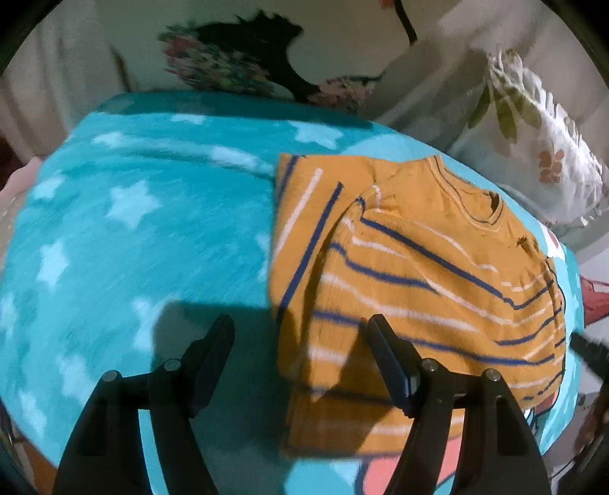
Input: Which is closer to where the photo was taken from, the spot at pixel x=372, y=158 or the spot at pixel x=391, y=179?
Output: the spot at pixel x=391, y=179
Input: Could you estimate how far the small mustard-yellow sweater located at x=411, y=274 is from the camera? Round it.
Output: about 15 centimeters
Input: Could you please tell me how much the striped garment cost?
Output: Sorry, the photo can't show that.
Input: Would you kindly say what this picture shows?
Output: The picture shows a striped mustard-yellow garment lying on a turquoise star-patterned cloth, with dark gripper fingers in front of it.
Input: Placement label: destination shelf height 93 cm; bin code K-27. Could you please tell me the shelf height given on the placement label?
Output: The shelf height on the label is 93 cm.
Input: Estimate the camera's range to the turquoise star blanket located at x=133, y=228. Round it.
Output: about 16 centimeters
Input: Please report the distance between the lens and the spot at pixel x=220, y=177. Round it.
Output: about 19 centimeters
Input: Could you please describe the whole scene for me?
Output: A mustard-yellow garment with navy and white stripes lies partly folded on a turquoise cloth patterned with pale stars. Dark gripper fingers reach in from the bottom of the view. Pale fabrics with printed floral designs are visible at the back.
